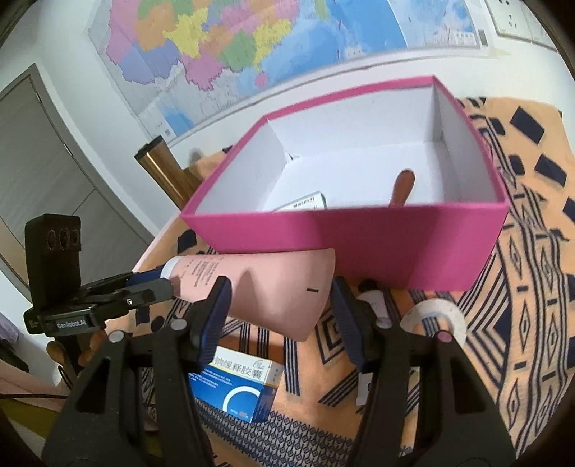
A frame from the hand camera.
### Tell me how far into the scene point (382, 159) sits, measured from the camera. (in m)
0.291 m

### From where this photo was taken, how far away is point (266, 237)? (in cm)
18.5 cm

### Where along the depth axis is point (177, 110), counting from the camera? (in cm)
49.2 cm

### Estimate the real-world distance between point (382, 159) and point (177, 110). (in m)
0.518 m

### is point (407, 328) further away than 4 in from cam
yes

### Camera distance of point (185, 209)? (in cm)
23.8 cm

